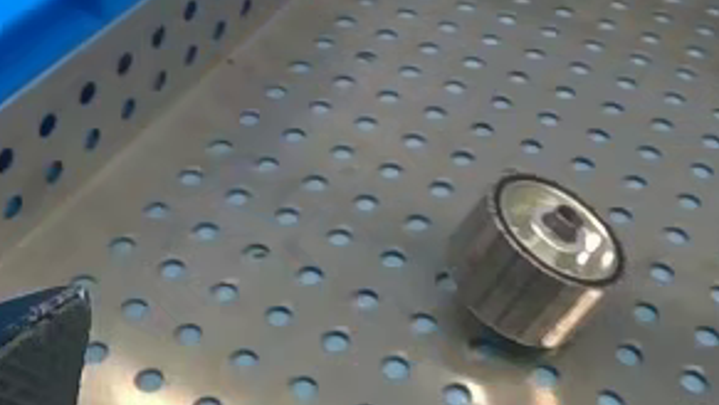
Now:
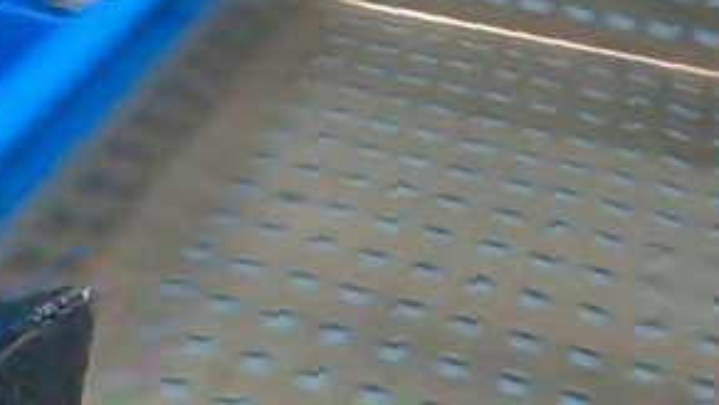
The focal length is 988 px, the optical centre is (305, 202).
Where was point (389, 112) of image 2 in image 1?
out of view
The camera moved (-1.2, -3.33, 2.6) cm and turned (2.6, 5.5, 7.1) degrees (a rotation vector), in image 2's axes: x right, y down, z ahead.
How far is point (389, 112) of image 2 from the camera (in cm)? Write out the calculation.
In image 1: out of view, so can't triangulate
Depth by eye ≈ 34.2 cm
